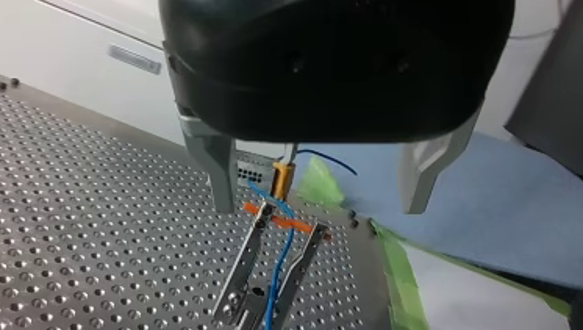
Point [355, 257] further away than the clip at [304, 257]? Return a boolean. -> True
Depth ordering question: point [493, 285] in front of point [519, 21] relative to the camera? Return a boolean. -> True
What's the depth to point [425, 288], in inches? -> Approximately 22.6 inches.
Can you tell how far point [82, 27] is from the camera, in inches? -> The depth is 43.0 inches.
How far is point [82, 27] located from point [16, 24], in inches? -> My estimate is 5.8 inches.
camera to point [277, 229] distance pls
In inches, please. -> Maybe 21.8 inches.
